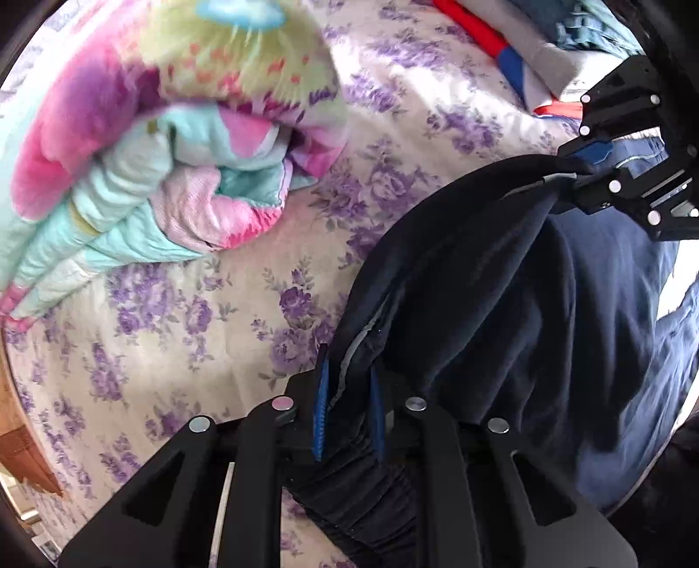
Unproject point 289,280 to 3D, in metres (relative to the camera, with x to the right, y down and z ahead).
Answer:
(-0.029, -0.003, 0.133)

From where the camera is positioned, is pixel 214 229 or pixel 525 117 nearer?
pixel 214 229

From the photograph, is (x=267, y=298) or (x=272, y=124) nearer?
(x=272, y=124)

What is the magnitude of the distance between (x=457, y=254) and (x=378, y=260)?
37 mm

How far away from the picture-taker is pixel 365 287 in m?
0.112

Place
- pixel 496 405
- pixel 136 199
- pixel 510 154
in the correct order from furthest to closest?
pixel 510 154 > pixel 496 405 > pixel 136 199

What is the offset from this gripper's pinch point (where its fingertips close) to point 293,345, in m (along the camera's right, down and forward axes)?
(-0.027, -0.006, 0.001)

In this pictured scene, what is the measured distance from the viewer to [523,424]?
4.60 inches

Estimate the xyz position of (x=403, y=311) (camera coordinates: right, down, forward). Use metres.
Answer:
(0.025, 0.010, 0.117)

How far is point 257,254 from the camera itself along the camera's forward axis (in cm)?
13.3

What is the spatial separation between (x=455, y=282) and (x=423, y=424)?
0.216ft

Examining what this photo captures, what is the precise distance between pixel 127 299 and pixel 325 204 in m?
0.139

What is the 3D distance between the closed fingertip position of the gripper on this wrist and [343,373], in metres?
0.025

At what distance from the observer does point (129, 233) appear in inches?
4.17

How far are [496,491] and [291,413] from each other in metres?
0.062

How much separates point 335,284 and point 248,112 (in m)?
0.089

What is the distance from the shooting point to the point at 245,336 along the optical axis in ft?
0.428

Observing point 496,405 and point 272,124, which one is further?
point 496,405

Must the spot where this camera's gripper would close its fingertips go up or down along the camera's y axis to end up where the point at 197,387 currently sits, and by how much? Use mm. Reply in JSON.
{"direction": "down", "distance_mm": 22}

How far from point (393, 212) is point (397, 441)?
114mm

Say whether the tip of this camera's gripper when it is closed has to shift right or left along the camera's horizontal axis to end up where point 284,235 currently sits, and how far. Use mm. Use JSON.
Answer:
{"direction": "left", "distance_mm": 33}

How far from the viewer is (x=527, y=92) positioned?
0.508ft

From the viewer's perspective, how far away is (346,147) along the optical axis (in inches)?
5.58

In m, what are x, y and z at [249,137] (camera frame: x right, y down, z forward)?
(-0.040, -0.061, 0.091)

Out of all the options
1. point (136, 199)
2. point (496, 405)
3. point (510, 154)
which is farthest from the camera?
point (510, 154)

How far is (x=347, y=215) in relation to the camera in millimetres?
138

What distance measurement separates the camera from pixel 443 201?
0.404 feet
